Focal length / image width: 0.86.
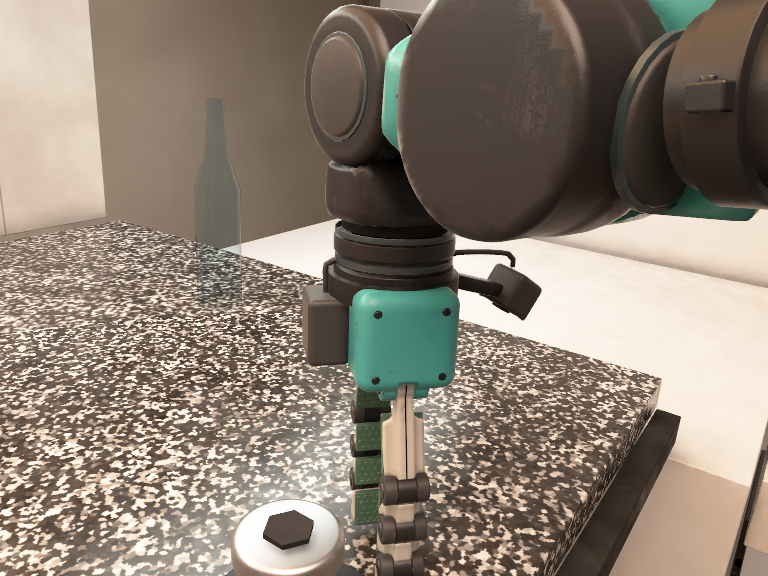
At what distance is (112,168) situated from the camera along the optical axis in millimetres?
1745

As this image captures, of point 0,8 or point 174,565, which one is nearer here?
point 174,565

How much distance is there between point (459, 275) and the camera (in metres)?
0.366

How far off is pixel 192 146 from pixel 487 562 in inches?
69.03

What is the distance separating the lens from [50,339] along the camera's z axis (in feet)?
2.236

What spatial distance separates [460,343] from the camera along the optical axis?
28.87 inches

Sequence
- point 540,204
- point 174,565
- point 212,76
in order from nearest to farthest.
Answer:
point 540,204
point 174,565
point 212,76

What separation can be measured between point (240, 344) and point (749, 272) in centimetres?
102.4

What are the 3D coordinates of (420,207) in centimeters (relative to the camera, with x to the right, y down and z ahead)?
(1.8, -3.9, 31.9)

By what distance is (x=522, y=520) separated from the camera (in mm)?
457

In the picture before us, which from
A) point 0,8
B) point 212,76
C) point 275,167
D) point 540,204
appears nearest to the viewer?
point 540,204

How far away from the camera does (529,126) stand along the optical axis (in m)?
0.206

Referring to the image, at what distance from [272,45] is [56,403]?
177.8cm

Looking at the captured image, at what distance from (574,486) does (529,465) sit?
3.8 centimetres

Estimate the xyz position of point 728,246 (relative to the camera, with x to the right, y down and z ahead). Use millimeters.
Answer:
(662, -80, 1273)

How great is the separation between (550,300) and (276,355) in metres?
0.581

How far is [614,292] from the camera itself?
3.824 ft

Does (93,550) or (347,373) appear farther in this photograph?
(347,373)

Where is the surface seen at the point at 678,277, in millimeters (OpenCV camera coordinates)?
(566, -20, 1273)

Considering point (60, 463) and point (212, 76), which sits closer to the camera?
point (60, 463)

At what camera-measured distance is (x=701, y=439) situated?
71.5 cm

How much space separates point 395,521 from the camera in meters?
0.343

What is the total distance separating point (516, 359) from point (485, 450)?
185mm
